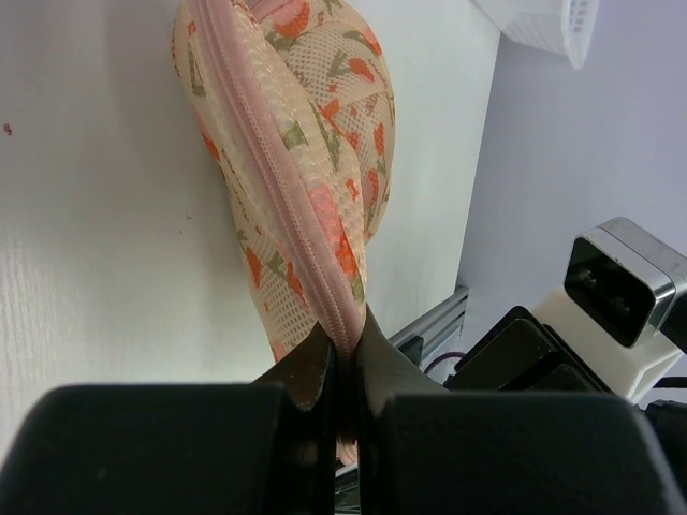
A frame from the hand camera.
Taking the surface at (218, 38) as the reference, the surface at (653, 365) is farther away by 7.6 centimeters.
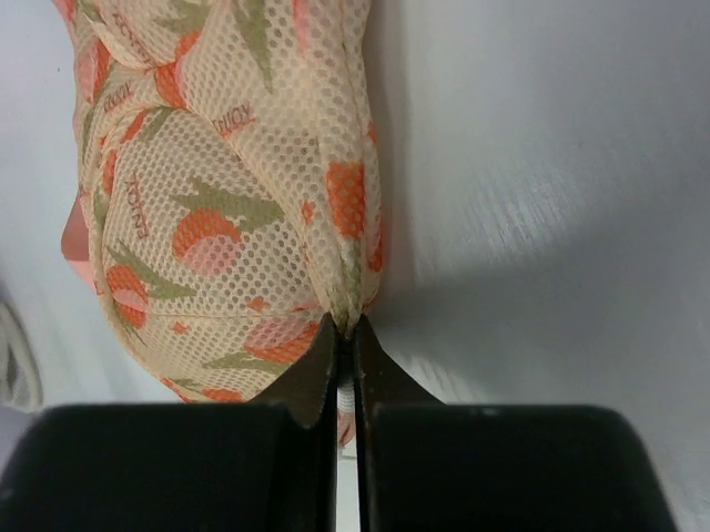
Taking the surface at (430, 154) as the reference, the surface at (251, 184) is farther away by 2.4 centimeters.
